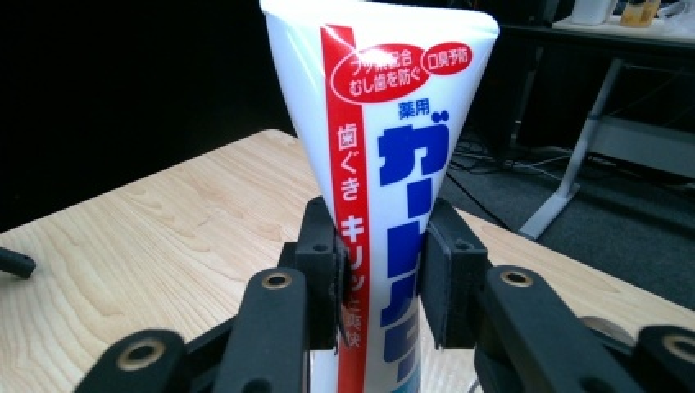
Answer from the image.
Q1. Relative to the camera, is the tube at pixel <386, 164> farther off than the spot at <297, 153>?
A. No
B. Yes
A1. A. No

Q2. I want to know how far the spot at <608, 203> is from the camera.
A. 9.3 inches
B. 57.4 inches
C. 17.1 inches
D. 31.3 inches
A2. B. 57.4 inches

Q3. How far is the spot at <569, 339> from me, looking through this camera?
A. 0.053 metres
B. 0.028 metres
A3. A. 0.053 metres

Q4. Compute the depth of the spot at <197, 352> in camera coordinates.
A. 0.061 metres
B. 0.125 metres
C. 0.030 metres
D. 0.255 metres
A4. A. 0.061 metres

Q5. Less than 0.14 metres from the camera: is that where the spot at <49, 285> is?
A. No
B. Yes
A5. A. No

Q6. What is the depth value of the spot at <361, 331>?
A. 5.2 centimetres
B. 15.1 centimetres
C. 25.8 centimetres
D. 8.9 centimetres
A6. D. 8.9 centimetres

